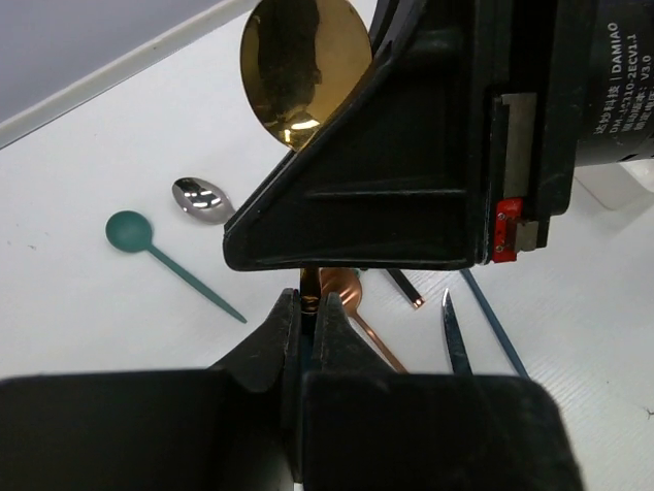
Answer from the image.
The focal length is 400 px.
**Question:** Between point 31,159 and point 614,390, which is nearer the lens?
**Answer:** Point 614,390.

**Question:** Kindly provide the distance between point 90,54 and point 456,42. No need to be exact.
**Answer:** 0.54 meters.

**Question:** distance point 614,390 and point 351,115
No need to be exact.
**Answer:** 0.39 meters.

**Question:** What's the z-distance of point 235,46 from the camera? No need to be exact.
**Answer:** 0.50 meters.

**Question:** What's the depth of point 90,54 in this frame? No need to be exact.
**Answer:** 0.50 meters.

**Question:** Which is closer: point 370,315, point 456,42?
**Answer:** Point 456,42.

